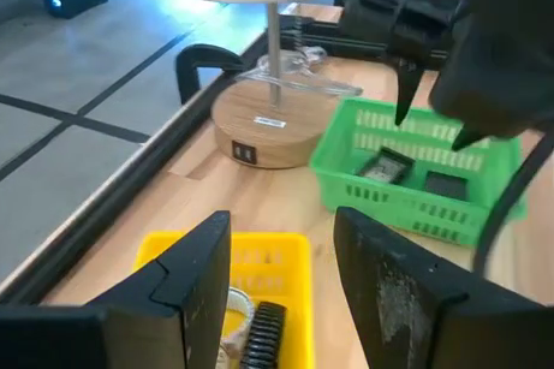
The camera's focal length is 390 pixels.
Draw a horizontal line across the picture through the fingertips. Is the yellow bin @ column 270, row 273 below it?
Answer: Yes.
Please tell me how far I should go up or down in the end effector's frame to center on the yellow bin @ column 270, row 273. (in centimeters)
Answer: It's 11.7 cm down.
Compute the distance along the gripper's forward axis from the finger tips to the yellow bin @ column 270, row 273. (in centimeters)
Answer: 13.5 cm along the approach axis.
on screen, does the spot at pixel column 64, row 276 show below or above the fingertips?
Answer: In the image, the spot at pixel column 64, row 276 is below the fingertips.
